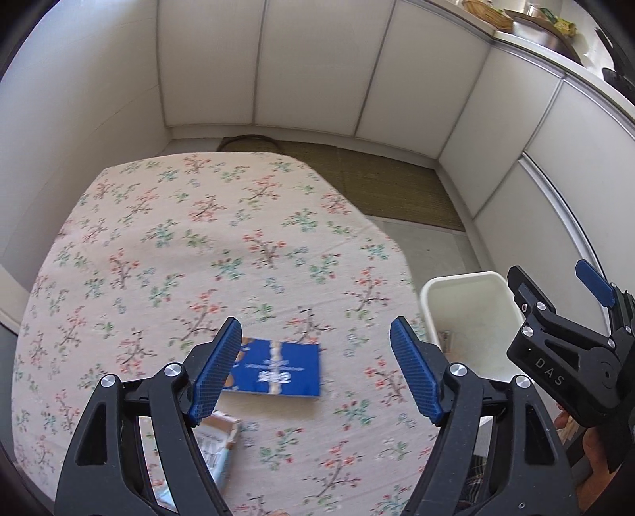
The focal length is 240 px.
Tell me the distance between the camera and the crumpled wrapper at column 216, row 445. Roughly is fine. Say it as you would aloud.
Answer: fifteen centimetres
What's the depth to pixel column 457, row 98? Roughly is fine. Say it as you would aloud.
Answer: sixty-nine centimetres
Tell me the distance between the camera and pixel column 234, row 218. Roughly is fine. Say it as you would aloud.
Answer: thirty-two centimetres
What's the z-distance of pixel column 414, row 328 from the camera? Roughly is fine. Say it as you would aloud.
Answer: twenty-eight centimetres
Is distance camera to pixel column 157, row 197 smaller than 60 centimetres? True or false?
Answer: true
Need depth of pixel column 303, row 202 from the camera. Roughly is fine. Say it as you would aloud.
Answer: thirty-seven centimetres
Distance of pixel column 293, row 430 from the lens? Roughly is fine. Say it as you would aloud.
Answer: twenty centimetres
